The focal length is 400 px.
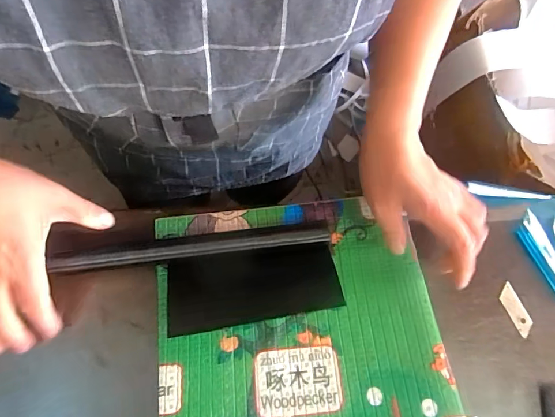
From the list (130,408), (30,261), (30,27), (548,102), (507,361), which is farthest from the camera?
(548,102)

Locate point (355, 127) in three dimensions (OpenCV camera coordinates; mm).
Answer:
(256, -272, 1308)

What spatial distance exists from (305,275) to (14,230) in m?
0.24

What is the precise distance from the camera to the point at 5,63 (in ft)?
0.63

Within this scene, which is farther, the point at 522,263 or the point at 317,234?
the point at 522,263

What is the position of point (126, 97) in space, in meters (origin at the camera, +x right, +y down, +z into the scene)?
(-0.091, -0.067, 0.236)

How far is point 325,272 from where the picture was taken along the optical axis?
367 millimetres

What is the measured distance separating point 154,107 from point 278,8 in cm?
10.3

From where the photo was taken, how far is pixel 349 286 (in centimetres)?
38.4

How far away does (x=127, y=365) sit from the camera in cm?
36.4

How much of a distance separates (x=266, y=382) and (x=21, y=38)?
30.2 cm

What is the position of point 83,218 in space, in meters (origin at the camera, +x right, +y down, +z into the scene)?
(-0.168, 0.007, 0.347)

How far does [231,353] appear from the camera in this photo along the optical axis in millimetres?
358

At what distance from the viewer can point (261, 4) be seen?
0.608ft

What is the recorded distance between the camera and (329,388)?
35.0 cm

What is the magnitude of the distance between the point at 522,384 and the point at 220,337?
0.29 metres

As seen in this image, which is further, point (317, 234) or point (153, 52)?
point (317, 234)

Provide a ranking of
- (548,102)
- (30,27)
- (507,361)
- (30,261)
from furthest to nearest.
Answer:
1. (548,102)
2. (507,361)
3. (30,261)
4. (30,27)

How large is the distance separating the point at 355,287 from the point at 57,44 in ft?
1.00

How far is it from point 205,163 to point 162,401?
0.26m

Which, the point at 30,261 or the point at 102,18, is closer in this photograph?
the point at 102,18

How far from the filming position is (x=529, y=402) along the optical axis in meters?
0.39

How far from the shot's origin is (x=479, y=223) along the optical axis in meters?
0.35
